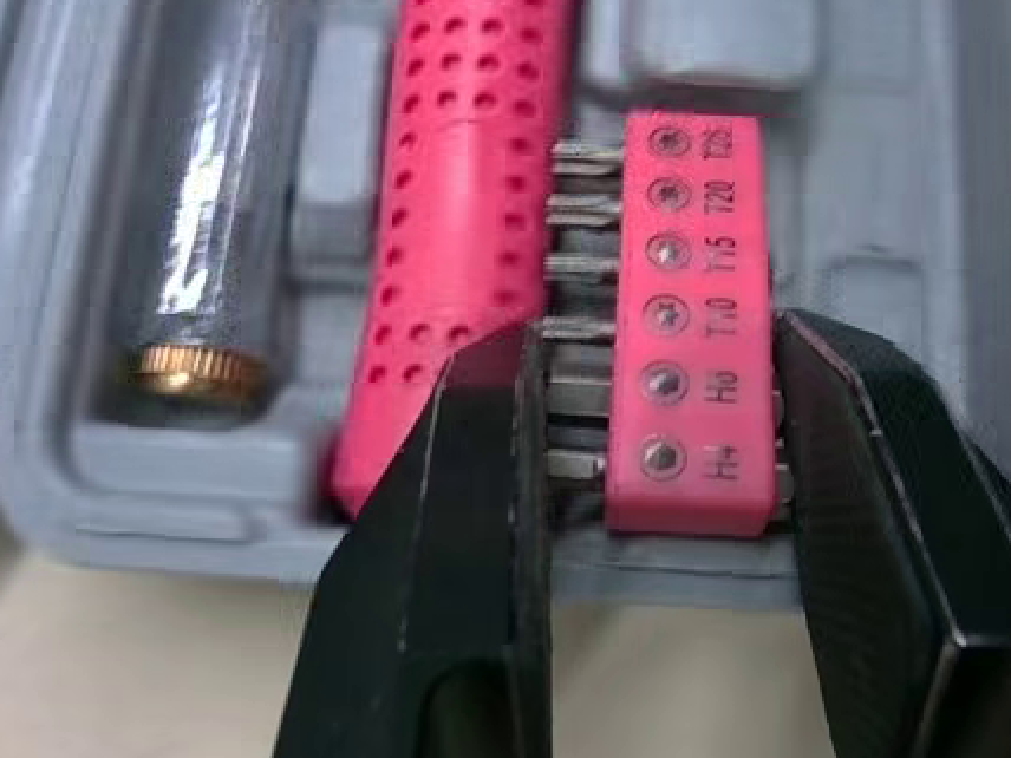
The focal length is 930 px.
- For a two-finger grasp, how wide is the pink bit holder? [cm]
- 1.6 cm
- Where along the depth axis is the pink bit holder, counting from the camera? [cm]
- 9.7 cm
